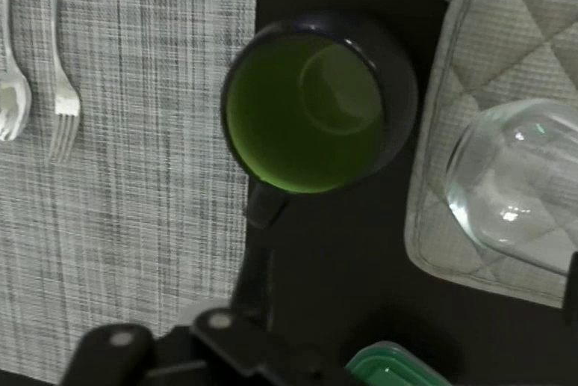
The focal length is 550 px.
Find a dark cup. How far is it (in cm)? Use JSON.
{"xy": [319, 87], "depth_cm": 33.4}
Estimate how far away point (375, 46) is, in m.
0.28
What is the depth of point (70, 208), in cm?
46.4
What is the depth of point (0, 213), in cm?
48.6
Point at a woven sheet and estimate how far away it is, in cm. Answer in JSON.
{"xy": [81, 244], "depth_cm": 47.4}
